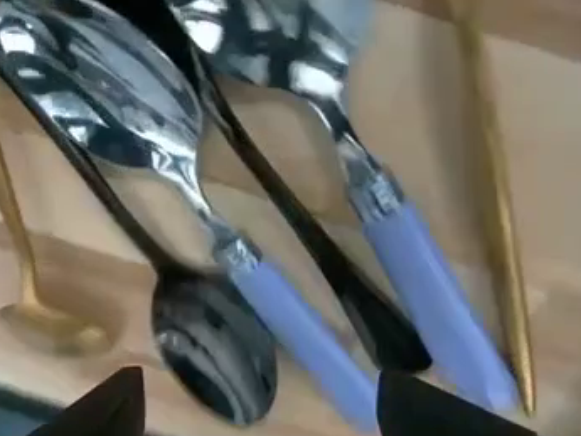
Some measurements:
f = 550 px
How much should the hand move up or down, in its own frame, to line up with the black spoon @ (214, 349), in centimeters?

down: 2.3cm

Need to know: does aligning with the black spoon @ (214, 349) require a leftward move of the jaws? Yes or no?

yes

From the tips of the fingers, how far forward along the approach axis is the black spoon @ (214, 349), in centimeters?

6.4cm

